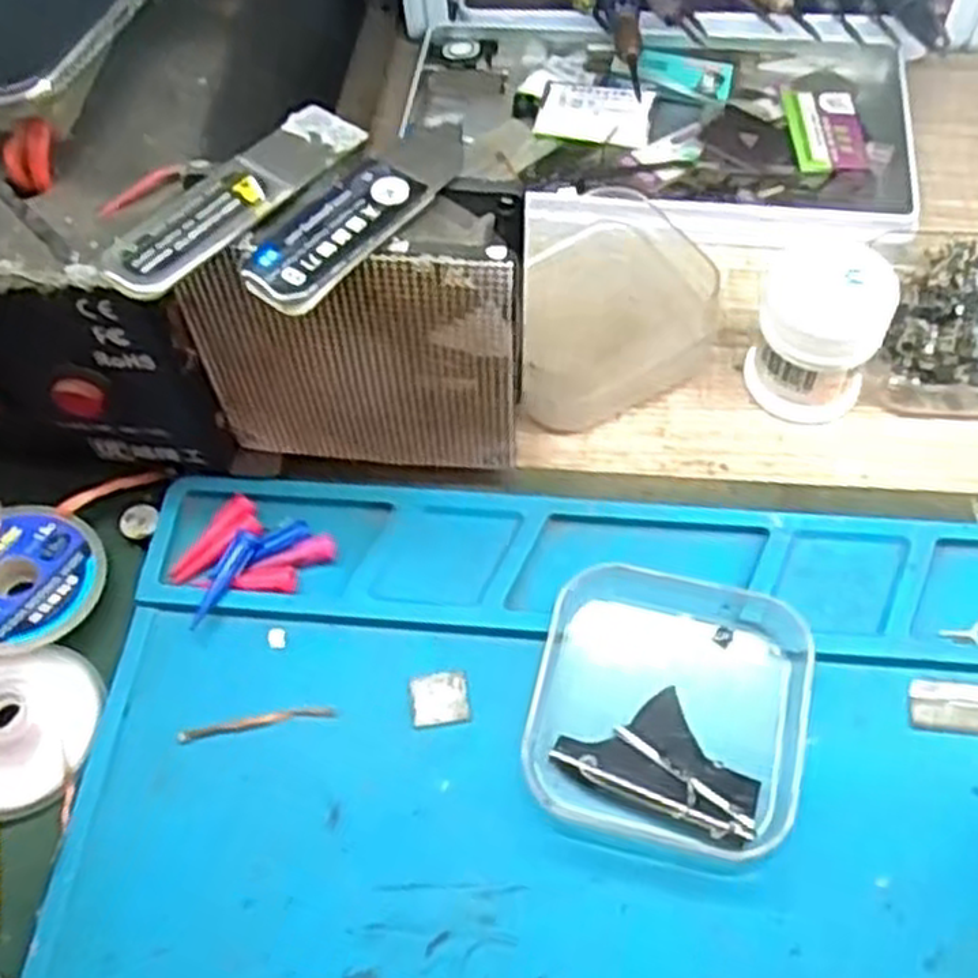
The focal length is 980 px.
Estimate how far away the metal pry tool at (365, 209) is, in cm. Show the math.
Opposite edges: (257, 298), (453, 123)
Real size parallel to the image plane ≈ 5.7 cm
Size in the image = √((453 - 257)² + (298 - 123)²) = 263 px
Depth = focal length · real size / size in the image = 980 · 5.7 / 263 = 21.2 cm
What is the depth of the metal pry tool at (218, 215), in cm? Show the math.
Opposite edges: (112, 287), (340, 117)
Real size parallel to the image plane ≈ 6.3 cm
Size in the image = √((340 - 112)² + (287 - 117)²) = 284 px
Depth = focal length · real size / size in the image = 980 · 6.3 / 284 = 21.7 cm
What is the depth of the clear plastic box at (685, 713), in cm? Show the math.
Opposite edges: (532, 689), (806, 750)
Real size parallel to the image plane ≈ 6.8 cm
Size in the image = √((806 - 532)² + (750 - 689)²) = 281 px
Depth = focal length · real size / size in the image = 980 · 6.8 / 281 = 23.7 cm
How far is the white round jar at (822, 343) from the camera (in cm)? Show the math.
Opposite edges: (818, 242), (818, 425)
Real size parallel to the image plane ≈ 5.2 cm
Size in the image = 425 - 242 = 183 px
Depth = focal length · real size / size in the image = 980 · 5.2 / 183 = 27.8 cm
